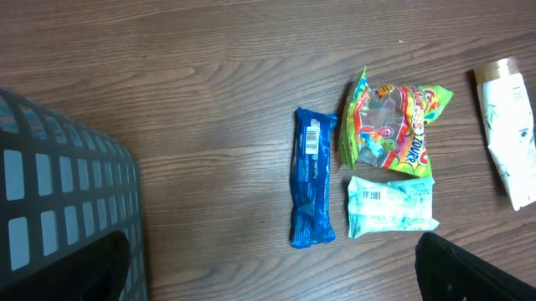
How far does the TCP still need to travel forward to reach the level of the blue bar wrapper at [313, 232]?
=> 20.1cm in the pointing direction.
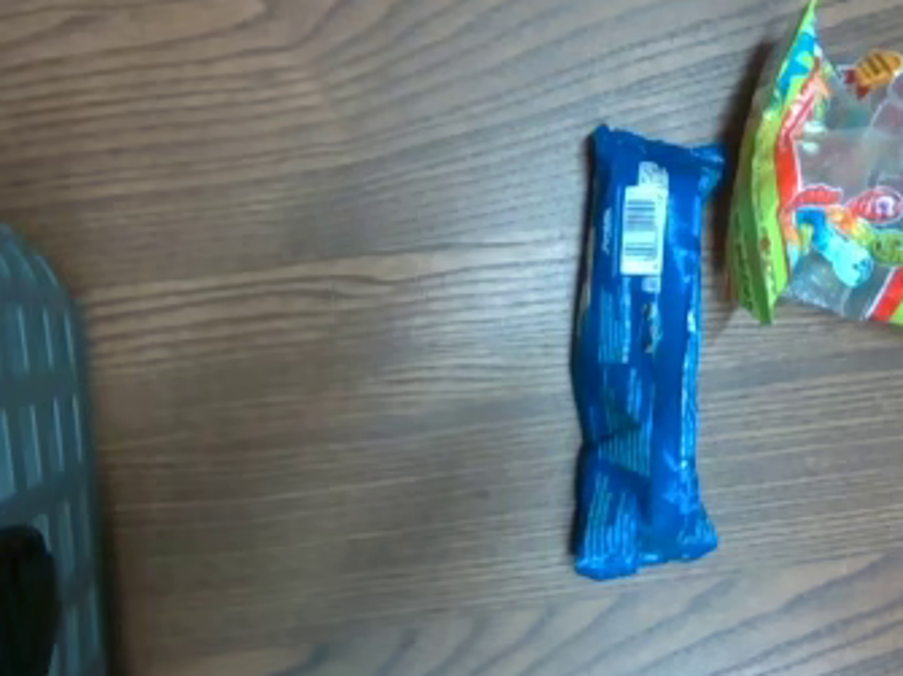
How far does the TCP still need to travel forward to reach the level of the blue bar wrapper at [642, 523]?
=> 21.2cm in the pointing direction.
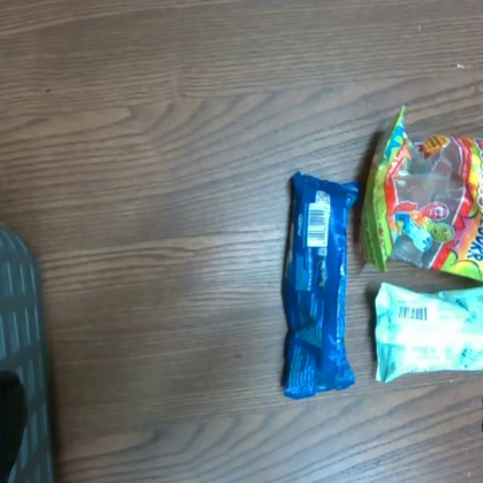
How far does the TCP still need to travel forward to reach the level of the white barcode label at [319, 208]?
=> 26.6cm in the pointing direction.
